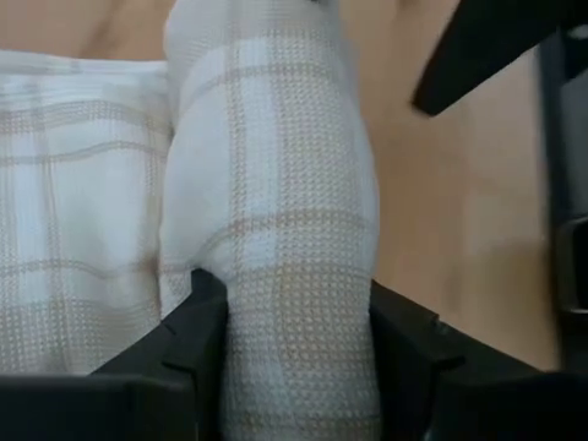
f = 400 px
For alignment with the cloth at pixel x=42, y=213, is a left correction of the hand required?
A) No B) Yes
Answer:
B
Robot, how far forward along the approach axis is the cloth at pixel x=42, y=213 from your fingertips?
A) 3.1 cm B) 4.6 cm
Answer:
A
